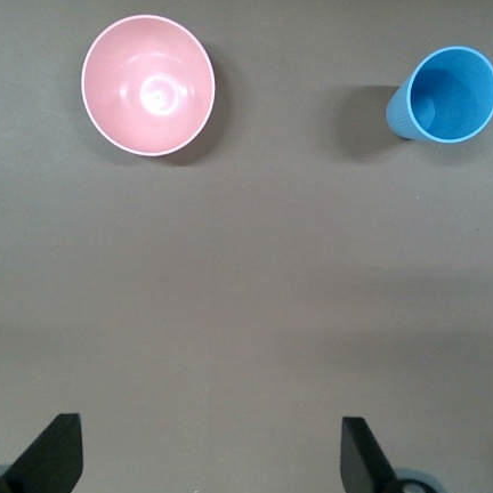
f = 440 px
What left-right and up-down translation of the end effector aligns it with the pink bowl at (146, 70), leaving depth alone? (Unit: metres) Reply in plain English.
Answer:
Approximately 0.092 m left and 0.233 m up.
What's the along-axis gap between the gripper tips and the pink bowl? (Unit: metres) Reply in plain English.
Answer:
The pink bowl is 0.341 m ahead.
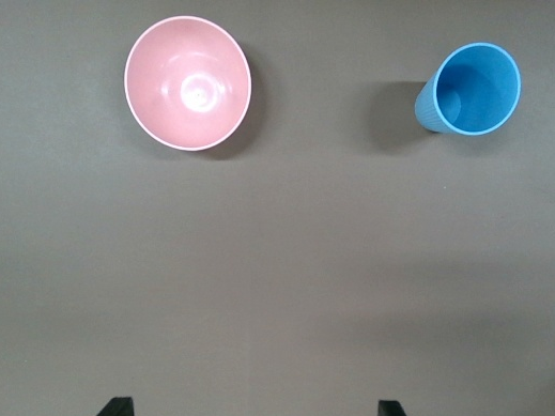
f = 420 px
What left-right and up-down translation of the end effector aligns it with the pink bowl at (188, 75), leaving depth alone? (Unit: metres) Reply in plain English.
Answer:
Approximately 0.099 m left and 0.232 m up.
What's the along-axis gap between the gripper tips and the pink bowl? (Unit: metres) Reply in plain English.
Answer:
The pink bowl is 0.338 m ahead.
